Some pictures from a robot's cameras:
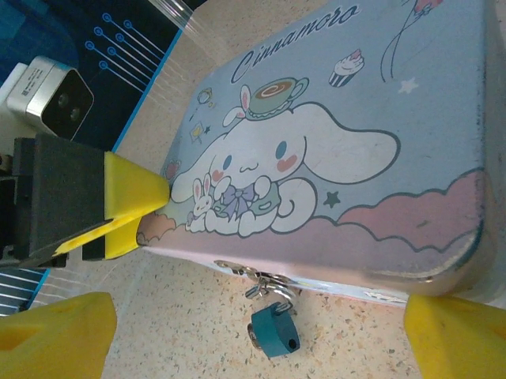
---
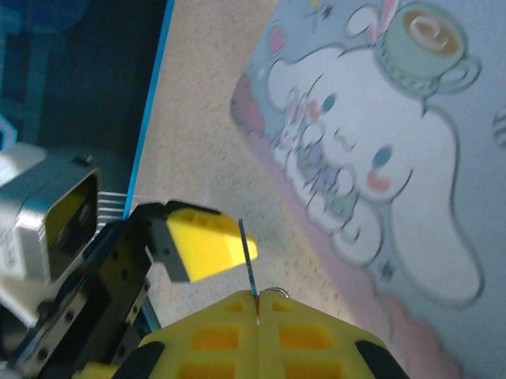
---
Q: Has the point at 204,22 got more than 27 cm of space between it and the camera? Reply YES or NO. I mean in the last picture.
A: YES
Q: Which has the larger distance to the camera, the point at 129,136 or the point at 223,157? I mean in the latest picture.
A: The point at 129,136
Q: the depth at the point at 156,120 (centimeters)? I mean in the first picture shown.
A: 52.2 cm
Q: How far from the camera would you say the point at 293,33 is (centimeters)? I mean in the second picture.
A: 14.6 cm
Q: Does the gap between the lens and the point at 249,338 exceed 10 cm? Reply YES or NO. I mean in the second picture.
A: NO
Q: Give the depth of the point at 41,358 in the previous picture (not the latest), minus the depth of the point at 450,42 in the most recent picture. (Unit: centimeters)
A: -2.3 cm
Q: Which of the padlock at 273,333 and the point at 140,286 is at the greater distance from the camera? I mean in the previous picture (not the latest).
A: The point at 140,286
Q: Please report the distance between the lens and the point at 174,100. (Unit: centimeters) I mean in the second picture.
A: 48.0 cm
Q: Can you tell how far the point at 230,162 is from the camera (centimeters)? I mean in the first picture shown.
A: 14.5 cm
